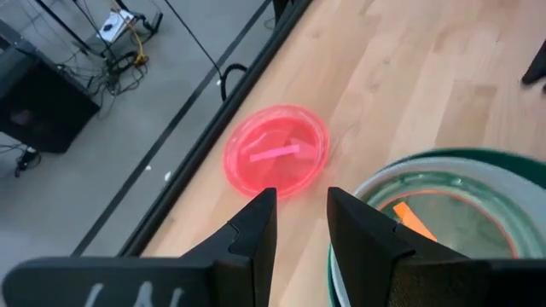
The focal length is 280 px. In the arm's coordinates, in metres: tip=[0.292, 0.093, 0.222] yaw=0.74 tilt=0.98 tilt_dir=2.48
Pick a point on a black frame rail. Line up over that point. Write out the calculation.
Black frame rail: at (150, 223)
Going straight down, the gripper lands at: (338, 291)
Offset right in the image: about -0.255 m
Offset up in the image: about 0.104 m
Image right, in the arm's axes = (cos(yaw), sin(yaw)) = (cos(0.74), sin(0.74)) = (0.738, 0.674)
Image up, in the arm's axes = (-sin(yaw), cos(yaw)) = (-0.674, 0.738)
Move = offset right * image right + offset up * image up = -0.255 * (0.738, 0.674) + 0.104 * (-0.674, 0.738) = (-0.258, -0.095) m
Goal = tip + move = (0.292, 0.093) + (-0.258, -0.095) = (0.034, -0.002) m
Distance to move = sqrt((-0.258)^2 + (-0.095)^2) = 0.275 m
Lined up before the move (within 0.02 m)? 0.275 >= 0.02, so no
